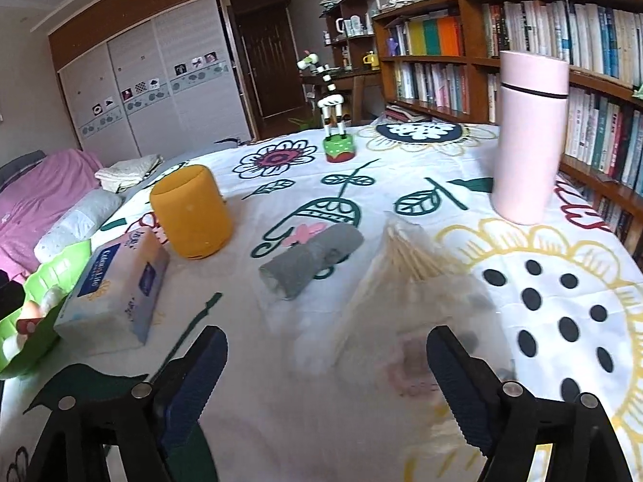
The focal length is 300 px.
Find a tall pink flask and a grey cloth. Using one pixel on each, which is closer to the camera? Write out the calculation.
Tall pink flask: pixel (533, 81), depth ≈ 16.0 cm
Grey cloth: pixel (288, 273), depth ≈ 21.0 cm
Depths: 16.0 < 21.0
Answer: tall pink flask
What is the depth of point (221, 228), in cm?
28.5
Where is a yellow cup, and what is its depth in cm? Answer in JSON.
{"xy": [186, 201], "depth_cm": 24.6}
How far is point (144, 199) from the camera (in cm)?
49.3
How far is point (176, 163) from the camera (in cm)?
202.1
